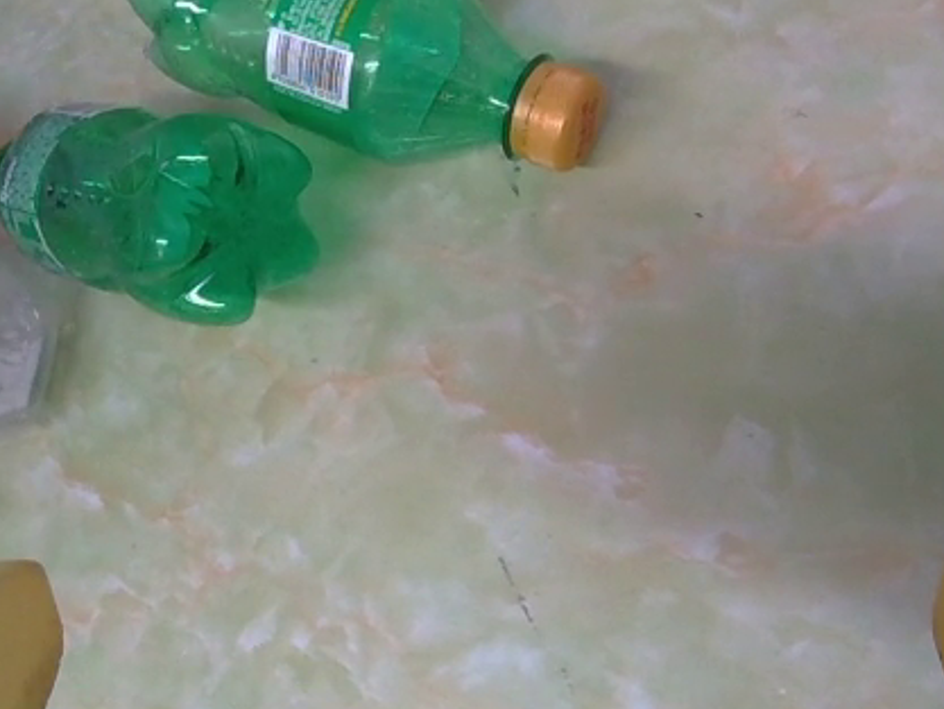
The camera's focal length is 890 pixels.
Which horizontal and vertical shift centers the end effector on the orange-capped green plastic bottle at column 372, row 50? 1.2 inches left and 0.7 inches up
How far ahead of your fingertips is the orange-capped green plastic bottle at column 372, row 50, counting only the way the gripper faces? 7.2 inches
